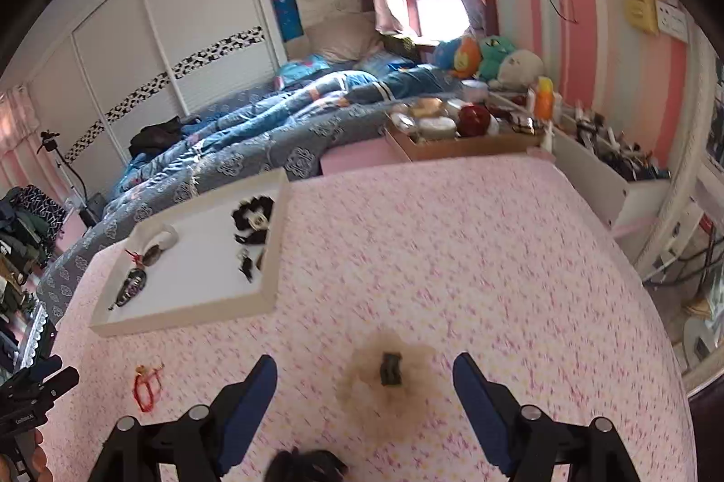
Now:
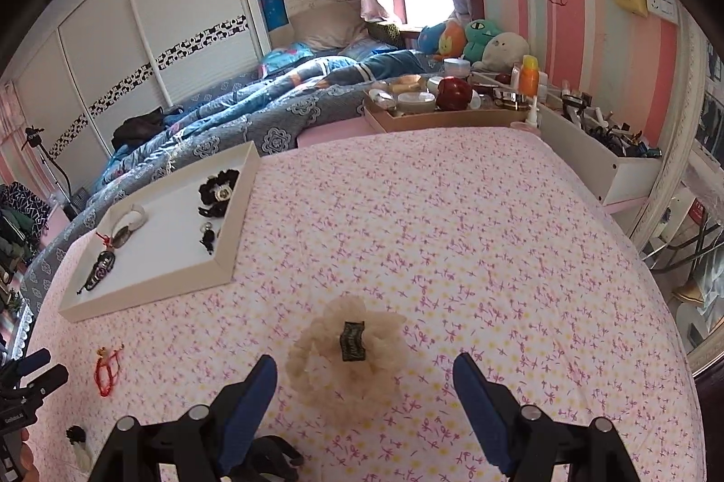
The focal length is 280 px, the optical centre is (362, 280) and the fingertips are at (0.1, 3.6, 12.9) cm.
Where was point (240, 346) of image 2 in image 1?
[286, 371]
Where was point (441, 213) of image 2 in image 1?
[464, 249]
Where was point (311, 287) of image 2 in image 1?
[350, 318]
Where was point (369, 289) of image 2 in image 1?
[402, 322]
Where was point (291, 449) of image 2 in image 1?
[337, 460]
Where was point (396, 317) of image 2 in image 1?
[426, 347]
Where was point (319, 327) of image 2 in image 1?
[361, 357]
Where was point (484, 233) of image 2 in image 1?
[502, 269]
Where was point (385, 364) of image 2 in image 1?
[417, 388]
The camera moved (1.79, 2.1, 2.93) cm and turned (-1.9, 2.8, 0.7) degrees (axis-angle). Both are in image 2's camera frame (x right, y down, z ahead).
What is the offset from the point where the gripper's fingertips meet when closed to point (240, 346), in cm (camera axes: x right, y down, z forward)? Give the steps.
Same point in image 1: (286, 371)
Lens distortion: too large to triangulate
Estimated depth: about 19.7 cm
Right of the camera: about -9.4 cm
Down from the camera: about 5.1 cm
From the fingertips = (right, down, depth) - fingertips = (-9.4, 5.1, 19.7) - (0.1, 3.6, 12.9) = (-9.5, 1.5, 6.8) cm
Would the fingertips close on that exact spot? no
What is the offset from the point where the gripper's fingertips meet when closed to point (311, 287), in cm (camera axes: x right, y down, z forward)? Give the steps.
Same point in image 1: (350, 318)
Lens distortion: small
With the camera's turn undone = (350, 318) rotated by (1.9, -2.8, -0.7) degrees = (337, 309)
Parallax in x = 337 - 311 = 26 px
Pixels from centre = 337 - 362 = -25 px
Depth = (focal length * move right - pixels from centre * move ahead) / parallax = (280 * 1.79 - (-25) * 2.93) / 26 = (501.2 - (-73.25)) / 26 = 574.45 / 26 = 22.1 cm
Right of the camera = (x - centre x) * depth / focal length = (311 - 362) * 22.1 / 280 = -4.0 cm
Down from the camera = (y - centre y) * depth / focal length = (287 - 280) * 22.1 / 280 = 0.6 cm
From the fingertips = (right, down, depth) - fingertips = (-4.0, 0.6, 22.1) - (0.1, 3.6, 12.9) = (-4.1, -3.0, 9.2) cm
Would the fingertips close on that exact spot? no
